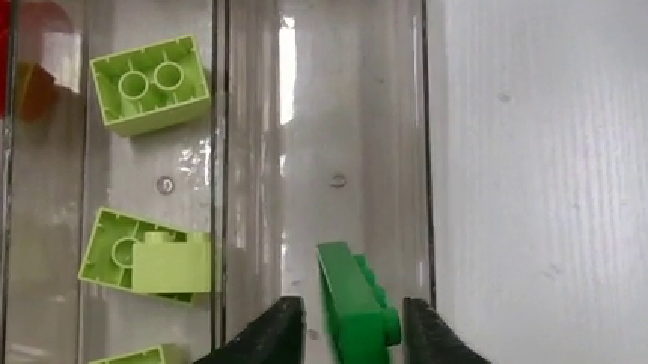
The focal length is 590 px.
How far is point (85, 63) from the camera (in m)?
0.284
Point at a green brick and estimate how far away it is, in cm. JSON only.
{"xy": [151, 87], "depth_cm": 26.0}
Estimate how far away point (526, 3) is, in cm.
28.9
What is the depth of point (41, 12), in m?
0.245
